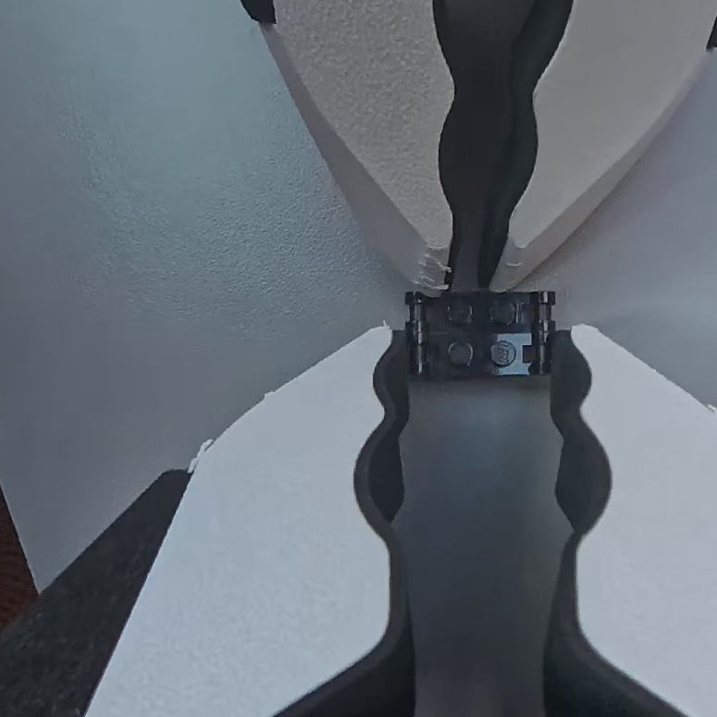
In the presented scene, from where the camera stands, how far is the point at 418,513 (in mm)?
147

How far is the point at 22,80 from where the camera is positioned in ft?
0.543

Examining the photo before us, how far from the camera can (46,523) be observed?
15.8 centimetres

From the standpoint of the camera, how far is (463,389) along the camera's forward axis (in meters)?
0.148

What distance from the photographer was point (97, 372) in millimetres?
159
